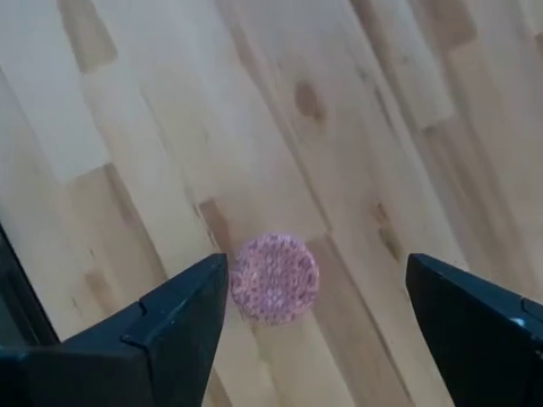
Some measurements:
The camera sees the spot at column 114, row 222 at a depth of 28.2 cm.
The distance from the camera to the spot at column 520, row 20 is 29.0 cm.
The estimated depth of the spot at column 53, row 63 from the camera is 28.0 cm.
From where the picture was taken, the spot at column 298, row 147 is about 28.6 cm away.
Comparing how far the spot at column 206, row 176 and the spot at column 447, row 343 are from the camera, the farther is the spot at column 206, row 176.
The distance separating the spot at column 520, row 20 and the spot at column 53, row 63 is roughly 37.2 cm.
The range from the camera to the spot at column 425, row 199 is 29.0 cm.
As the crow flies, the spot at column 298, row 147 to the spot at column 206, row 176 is 7.4 cm.
